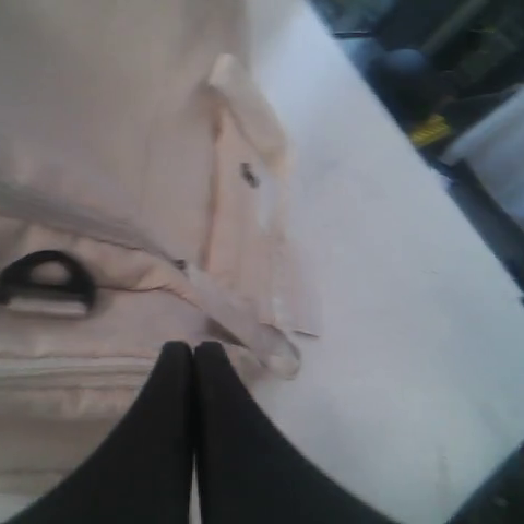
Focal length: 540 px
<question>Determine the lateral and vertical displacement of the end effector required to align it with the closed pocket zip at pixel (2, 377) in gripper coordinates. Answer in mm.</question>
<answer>The gripper should go 87 millimetres to the left and 78 millimetres down.</answer>
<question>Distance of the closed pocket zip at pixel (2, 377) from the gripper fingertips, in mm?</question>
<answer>Estimated at 163 millimetres.</answer>
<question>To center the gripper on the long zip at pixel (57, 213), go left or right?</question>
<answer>I'd say left.</answer>
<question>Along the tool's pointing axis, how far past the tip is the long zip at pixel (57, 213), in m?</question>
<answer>0.165 metres from the fingertips.</answer>
